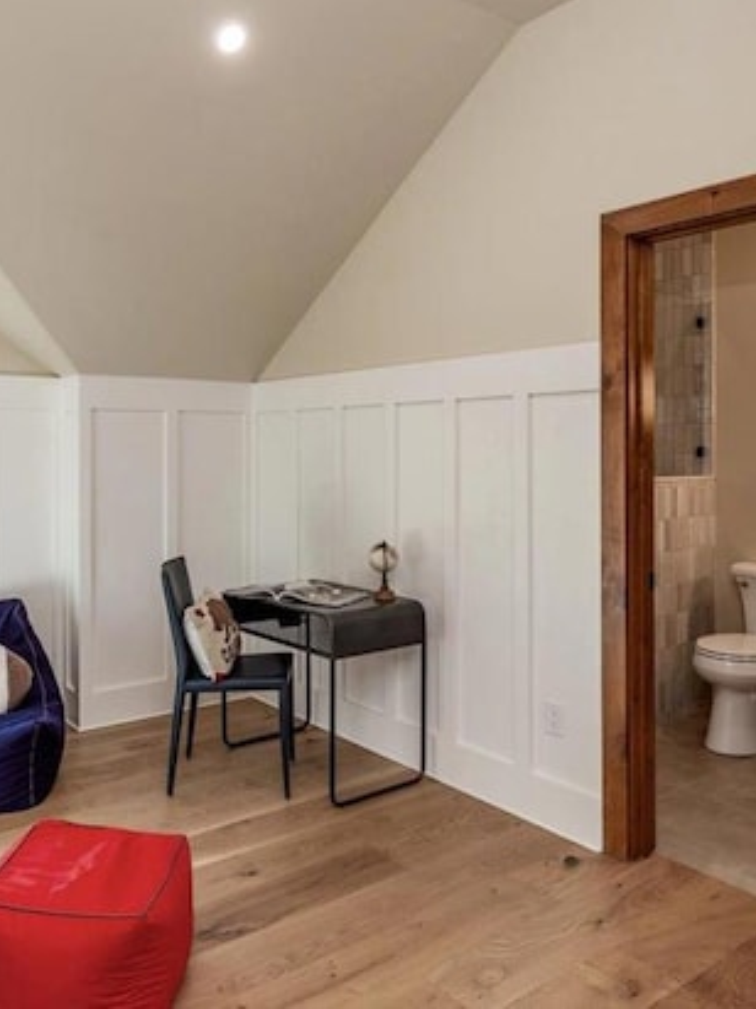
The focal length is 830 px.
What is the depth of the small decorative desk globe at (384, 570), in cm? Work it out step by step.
Endpoints: (384, 539), (384, 603)
Physical span ≈ 26.2 cm
Apparent span = 603 - 539 = 64 px
Depth = focal length · physical span / apparent span = 830 · 26.2 / 64 = 339.8 cm
